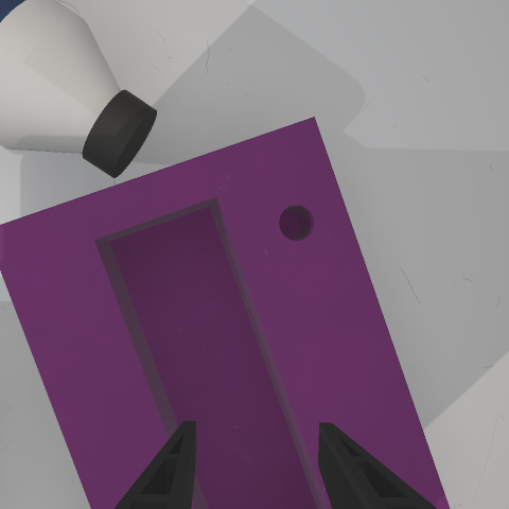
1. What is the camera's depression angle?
81 deg
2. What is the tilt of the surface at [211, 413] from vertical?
90 deg
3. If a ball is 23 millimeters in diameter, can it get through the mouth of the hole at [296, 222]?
no
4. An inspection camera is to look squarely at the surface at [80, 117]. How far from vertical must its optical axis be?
34 deg
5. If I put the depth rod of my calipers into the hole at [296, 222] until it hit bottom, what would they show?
21 millimeters
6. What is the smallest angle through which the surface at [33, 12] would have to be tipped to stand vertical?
57 deg
